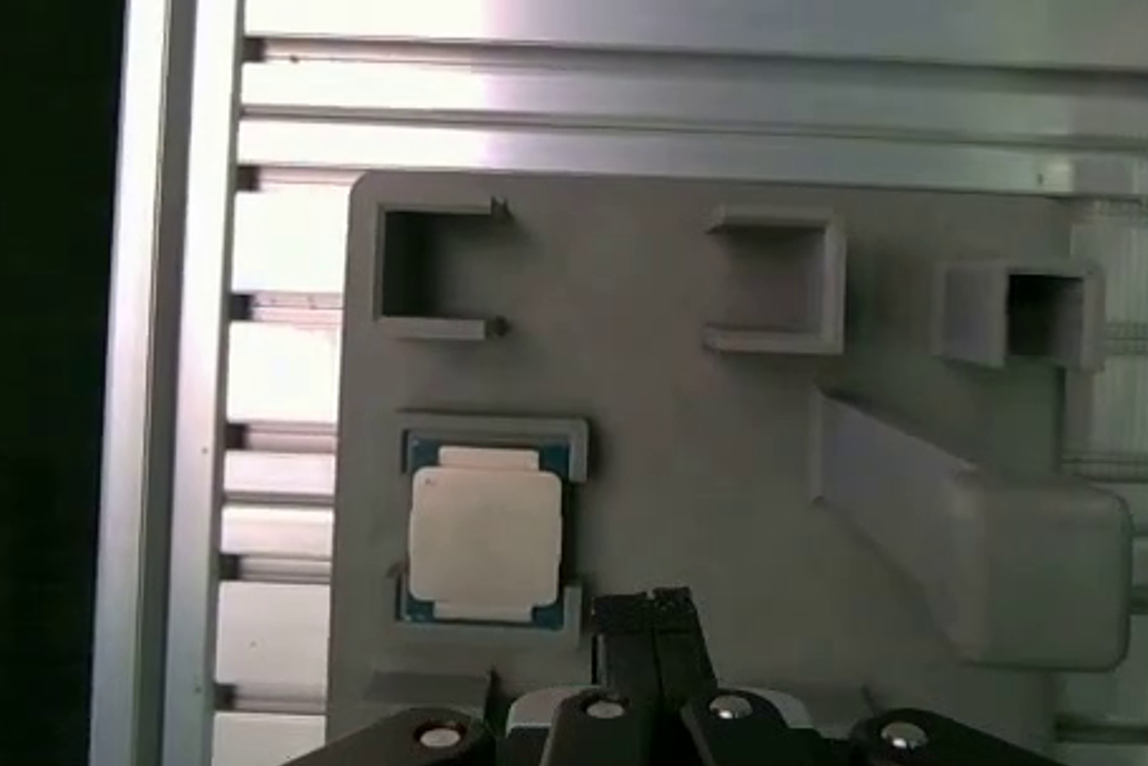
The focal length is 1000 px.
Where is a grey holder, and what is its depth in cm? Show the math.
Pixel: (998, 308)
Edges: (934, 309), (1105, 317)
Span in pixels = √((1105 − 934)² + (317 − 309)²) = 171 px
True span ≈ 4.7 cm
Distance = focal length × true span / span in pixels = 1000 × 4.7 / 171 = 27.5 cm
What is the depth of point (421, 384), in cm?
30.1
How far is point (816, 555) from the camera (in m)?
0.299
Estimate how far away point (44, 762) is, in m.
1.129
